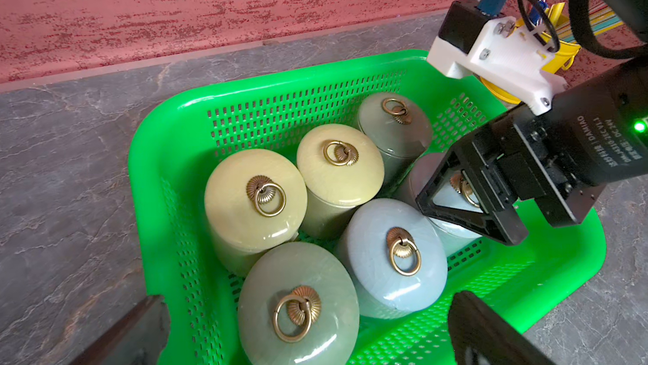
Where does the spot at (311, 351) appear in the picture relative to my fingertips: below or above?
below
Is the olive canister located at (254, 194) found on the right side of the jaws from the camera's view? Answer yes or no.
no
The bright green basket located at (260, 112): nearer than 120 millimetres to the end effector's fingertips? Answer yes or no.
no
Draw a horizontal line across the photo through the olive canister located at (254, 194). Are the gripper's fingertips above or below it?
below
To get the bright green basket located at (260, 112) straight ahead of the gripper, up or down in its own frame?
down
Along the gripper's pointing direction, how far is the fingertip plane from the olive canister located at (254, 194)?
4.5 inches
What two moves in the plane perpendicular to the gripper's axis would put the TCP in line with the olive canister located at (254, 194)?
1.5 inches to the left, then 1.7 inches down
